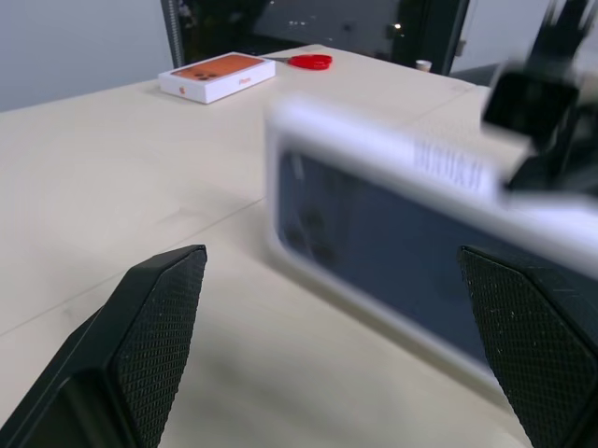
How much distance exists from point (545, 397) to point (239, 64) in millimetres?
615

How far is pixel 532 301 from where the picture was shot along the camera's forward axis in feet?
0.231

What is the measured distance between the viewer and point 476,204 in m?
0.148

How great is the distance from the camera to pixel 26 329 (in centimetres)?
22.8

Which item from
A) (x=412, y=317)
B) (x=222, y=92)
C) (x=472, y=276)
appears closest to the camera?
(x=472, y=276)

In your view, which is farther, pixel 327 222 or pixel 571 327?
pixel 327 222

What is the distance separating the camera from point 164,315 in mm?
73

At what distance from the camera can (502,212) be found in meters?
0.144

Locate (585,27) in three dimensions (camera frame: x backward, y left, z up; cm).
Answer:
(-17.2, -13.7, 9.5)

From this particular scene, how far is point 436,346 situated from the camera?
211 mm

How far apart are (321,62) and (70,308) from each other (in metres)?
0.615

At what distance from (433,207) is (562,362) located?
0.341 feet

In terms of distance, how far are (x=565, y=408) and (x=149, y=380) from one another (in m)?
0.072

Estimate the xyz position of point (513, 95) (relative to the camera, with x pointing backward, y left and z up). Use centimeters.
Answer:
(-19.2, -11.4, 6.9)

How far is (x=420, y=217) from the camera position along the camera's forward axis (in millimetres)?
166

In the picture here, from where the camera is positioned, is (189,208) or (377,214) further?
(189,208)

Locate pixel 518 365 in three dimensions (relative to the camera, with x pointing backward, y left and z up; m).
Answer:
(-0.074, -0.045, -0.029)

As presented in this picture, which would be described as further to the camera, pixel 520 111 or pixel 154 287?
pixel 520 111

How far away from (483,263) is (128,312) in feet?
0.257

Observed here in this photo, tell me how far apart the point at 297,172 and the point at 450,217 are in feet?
0.283

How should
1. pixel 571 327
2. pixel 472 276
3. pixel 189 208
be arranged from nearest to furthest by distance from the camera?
pixel 571 327, pixel 472 276, pixel 189 208

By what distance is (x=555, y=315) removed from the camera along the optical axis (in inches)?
2.51

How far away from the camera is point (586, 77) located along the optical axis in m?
0.172
